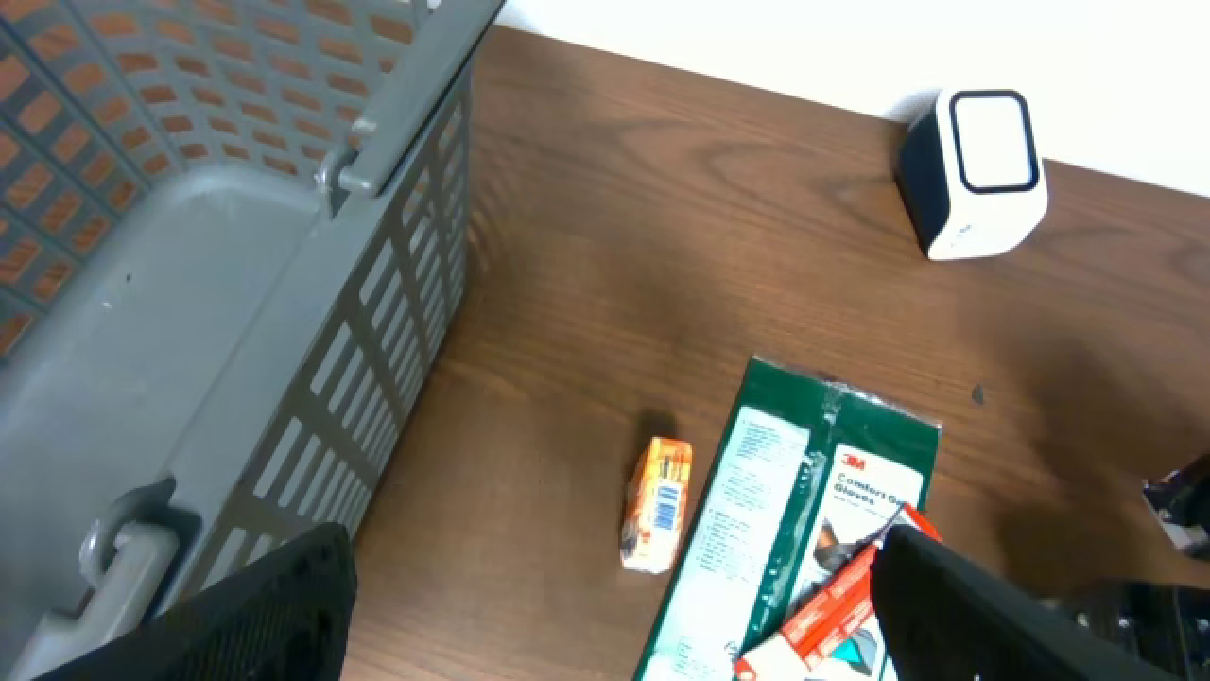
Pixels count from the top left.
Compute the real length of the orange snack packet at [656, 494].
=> Estimated 7.7cm.
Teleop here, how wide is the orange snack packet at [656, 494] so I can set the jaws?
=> My estimate is 3.4cm.
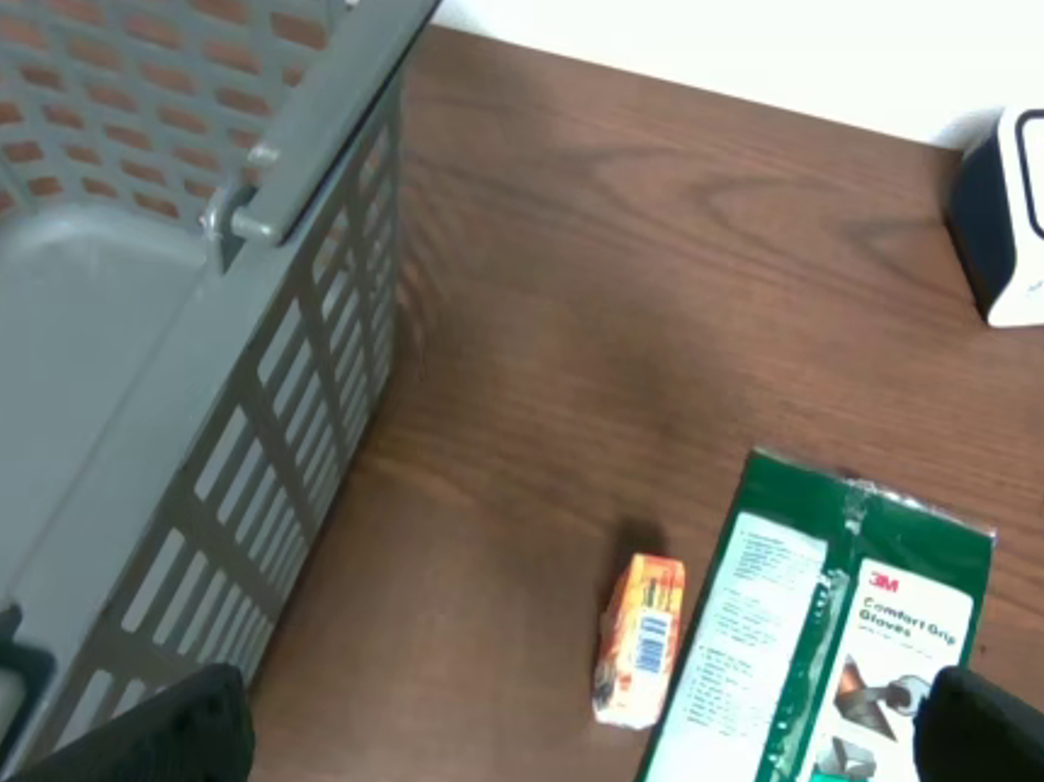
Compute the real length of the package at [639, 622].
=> Estimated 7.7cm.
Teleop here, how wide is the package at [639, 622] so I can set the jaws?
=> My estimate is 3.4cm.
